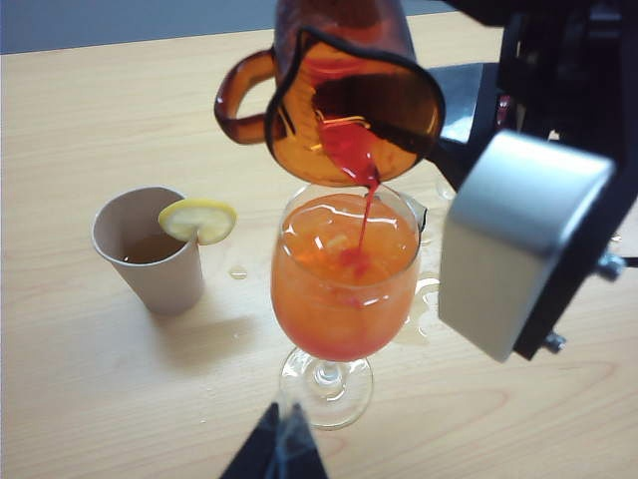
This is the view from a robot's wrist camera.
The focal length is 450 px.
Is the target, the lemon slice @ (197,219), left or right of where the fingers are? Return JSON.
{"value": "left"}
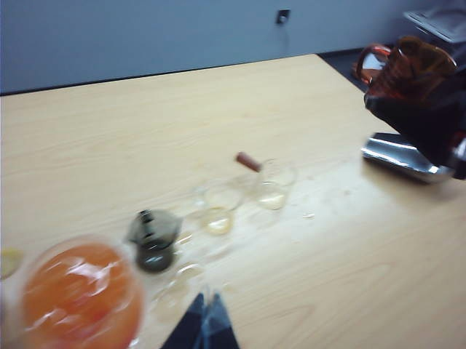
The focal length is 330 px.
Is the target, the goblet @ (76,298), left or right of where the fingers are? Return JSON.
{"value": "left"}
